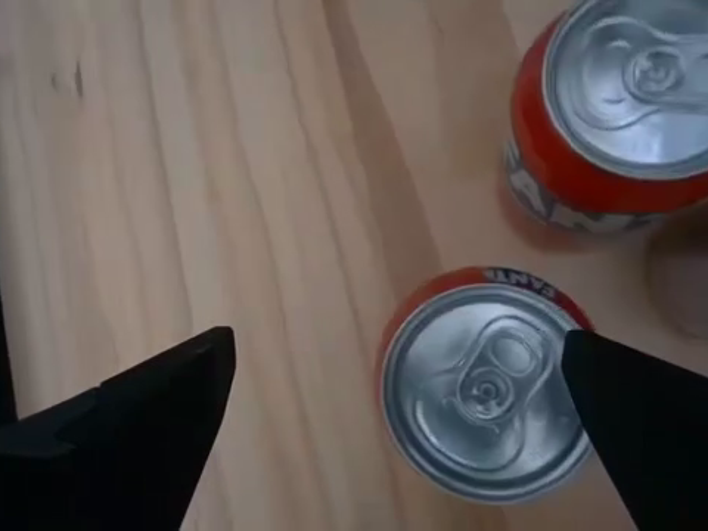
the orange Fanta can at (486,387) depth (from camera)	11.8 cm
the point at (698,157) distance from the point at (30,40)	37.9 cm
3D dist the point at (283,61) to the orange Fanta can at (486,387)	22.1 cm
direct distance the point at (481,245)–the point at (695,360)	10.7 cm
est. distance the point at (18,59) to the point at (15,34)	1.8 cm
nearer of the point at (698,157) and the point at (30,40)	the point at (698,157)
more distant: the point at (283,61) or the point at (695,360)	the point at (283,61)
depth of the point at (18,59)	31.7 cm
